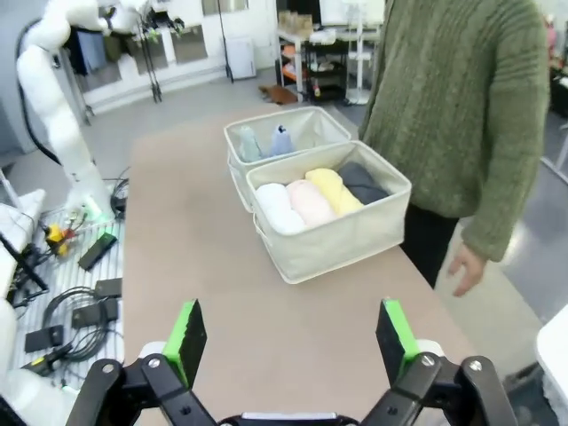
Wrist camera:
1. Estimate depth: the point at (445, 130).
0.56 meters.
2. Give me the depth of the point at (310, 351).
0.51 meters.
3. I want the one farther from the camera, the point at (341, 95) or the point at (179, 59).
The point at (179, 59).
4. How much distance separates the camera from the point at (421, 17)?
0.51 meters.
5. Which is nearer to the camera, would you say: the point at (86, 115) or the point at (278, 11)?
The point at (278, 11).
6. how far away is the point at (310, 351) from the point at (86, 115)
4.41 meters.
